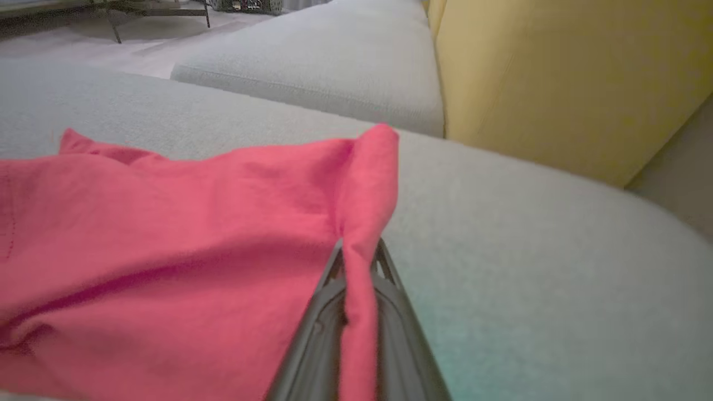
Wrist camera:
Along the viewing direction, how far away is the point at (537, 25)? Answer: Around 341 mm.
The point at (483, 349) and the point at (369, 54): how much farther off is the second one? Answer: Around 467 mm.
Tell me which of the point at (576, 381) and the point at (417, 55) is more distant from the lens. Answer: The point at (417, 55).
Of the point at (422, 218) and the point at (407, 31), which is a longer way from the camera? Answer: The point at (407, 31).
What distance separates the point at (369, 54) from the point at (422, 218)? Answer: Around 549 mm.
